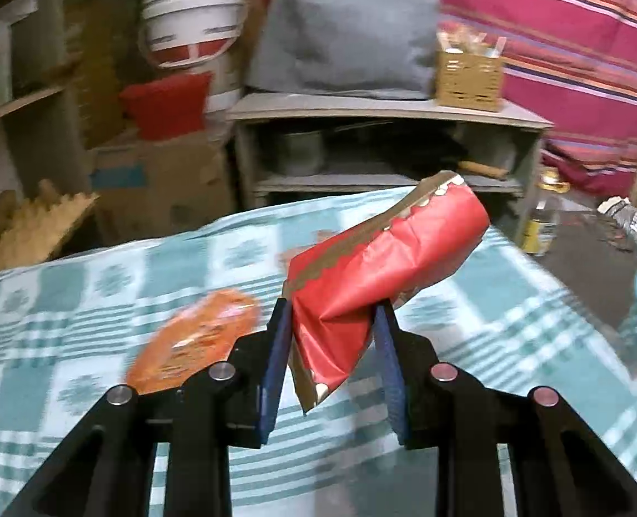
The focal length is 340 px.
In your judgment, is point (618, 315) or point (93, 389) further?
point (618, 315)

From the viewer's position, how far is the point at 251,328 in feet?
0.956

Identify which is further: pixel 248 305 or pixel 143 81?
pixel 143 81

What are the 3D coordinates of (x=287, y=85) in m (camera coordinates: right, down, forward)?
(-0.086, -0.457, 0.829)

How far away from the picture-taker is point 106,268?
351mm

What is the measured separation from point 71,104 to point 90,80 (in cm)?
15.7

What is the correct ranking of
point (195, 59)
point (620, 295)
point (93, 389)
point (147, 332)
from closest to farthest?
point (93, 389)
point (147, 332)
point (195, 59)
point (620, 295)

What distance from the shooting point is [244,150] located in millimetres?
747

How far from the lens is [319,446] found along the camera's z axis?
0.206m

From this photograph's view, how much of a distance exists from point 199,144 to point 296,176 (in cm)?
31.0

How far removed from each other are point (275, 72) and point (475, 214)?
2.867 feet

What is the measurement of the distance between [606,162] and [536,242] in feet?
2.026

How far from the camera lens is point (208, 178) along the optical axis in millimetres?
641

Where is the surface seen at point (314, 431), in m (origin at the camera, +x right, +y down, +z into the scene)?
(-0.004, 0.120, 0.215)

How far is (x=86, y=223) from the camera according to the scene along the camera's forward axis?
684 mm

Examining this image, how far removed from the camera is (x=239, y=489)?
0.590ft

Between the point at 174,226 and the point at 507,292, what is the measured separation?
2.170ft

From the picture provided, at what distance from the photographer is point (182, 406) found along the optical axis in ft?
0.208

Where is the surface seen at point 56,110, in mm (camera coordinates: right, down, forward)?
(-573, -298, 528)

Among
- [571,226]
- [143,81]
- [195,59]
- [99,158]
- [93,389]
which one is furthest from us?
[571,226]

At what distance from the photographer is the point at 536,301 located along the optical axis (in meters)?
0.287

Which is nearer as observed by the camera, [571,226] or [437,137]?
[437,137]

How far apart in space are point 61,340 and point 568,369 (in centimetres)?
47.2
